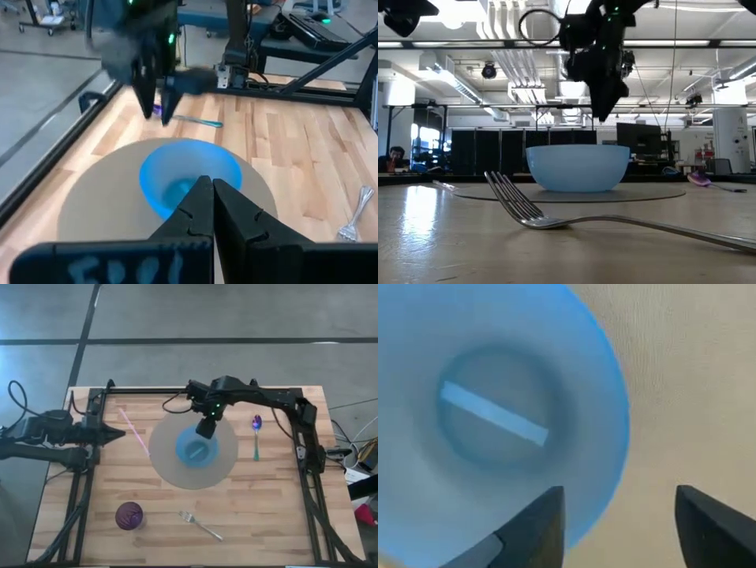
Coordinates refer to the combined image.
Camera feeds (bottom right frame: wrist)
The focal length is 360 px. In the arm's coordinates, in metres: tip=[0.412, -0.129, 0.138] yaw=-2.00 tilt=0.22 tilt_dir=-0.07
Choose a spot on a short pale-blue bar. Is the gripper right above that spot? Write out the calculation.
Short pale-blue bar: at (493, 414)
Going straight down, the gripper lands at: (626, 448)
Error right in the picture ≈ -0.092 m
Error up in the picture ≈ 0.017 m
Picture right, in the arm's axes = (cos(yaw), sin(yaw)) = (cos(-2.00), sin(-2.00)) = (-0.416, -0.909)
Picture up, in the arm's axes = (-sin(yaw), cos(yaw)) = (0.909, -0.416)
Move = error right · picture right + error up · picture up = -0.092 · (-0.416, -0.909) + 0.017 · (0.909, -0.416) = (0.054, 0.077) m
New position = tip + move = (0.412, -0.129) + (0.054, 0.077) = (0.466, -0.052) m
Distance to move = √(0.054² + 0.077²) = 0.094 m
Lined up (within 0.02 m)? 0.094 ≥ 0.02, so no
